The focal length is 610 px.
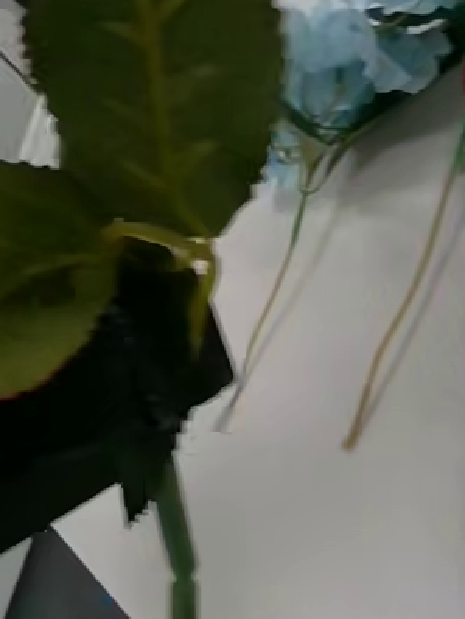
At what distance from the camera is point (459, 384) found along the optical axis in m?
0.297

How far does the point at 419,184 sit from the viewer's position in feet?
1.212

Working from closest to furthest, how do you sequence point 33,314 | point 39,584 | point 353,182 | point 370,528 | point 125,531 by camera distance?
point 33,314 → point 370,528 → point 353,182 → point 125,531 → point 39,584

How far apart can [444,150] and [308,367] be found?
0.148m

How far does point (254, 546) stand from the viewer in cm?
36.8

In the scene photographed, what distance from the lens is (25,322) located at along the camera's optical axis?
80mm

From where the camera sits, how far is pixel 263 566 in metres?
0.354

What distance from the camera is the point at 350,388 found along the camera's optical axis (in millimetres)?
352

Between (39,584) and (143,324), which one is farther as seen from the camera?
(39,584)

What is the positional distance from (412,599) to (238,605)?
12.8 centimetres

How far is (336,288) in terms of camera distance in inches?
15.49

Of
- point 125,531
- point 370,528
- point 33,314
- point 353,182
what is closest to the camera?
point 33,314

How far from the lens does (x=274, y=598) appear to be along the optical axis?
33.8 centimetres

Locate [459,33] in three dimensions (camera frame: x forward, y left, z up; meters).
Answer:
(0.341, -0.119, 0.143)

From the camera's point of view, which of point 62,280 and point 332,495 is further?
point 332,495

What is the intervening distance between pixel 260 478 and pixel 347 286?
0.133 m

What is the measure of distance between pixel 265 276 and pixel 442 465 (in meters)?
0.214

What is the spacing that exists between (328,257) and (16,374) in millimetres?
348

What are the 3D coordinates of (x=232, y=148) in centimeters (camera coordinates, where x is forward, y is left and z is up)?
(8.3, 0.0, 2.1)

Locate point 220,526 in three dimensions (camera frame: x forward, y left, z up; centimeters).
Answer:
(40.1, 0.8, -14.7)

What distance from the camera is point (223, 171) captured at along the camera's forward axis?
85 millimetres

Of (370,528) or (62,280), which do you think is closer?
(62,280)
